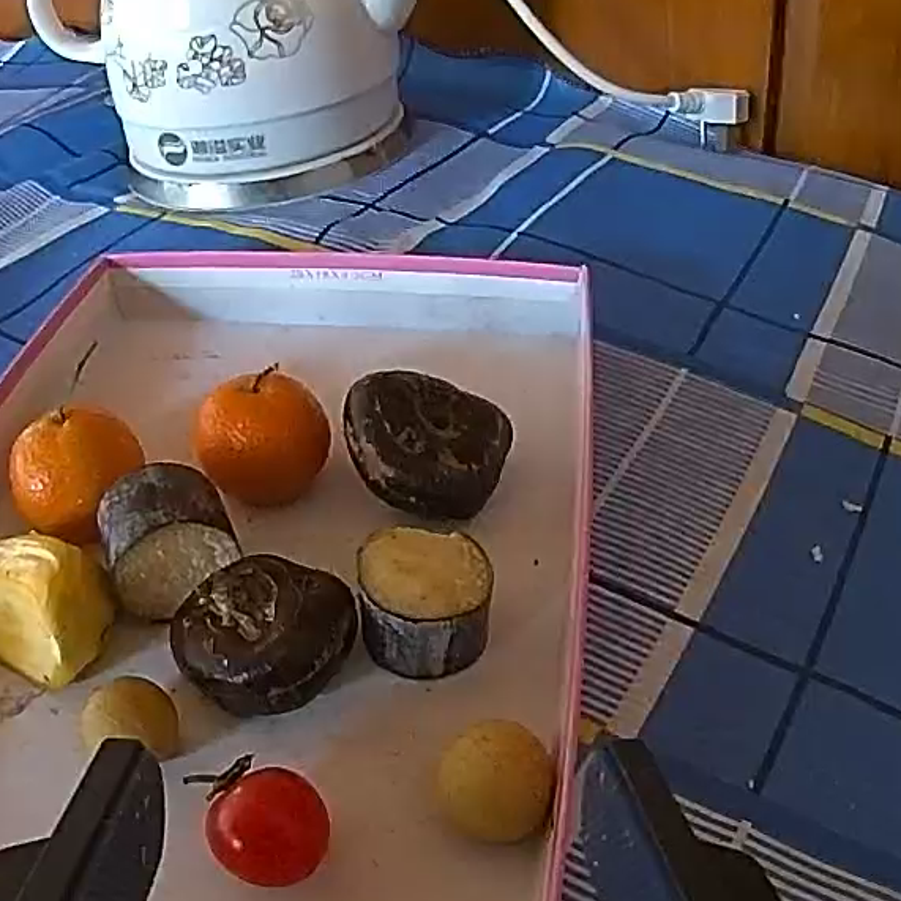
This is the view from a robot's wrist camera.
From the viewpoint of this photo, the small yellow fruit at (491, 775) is 19.9cm away.
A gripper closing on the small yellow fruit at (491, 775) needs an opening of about 2.5cm.
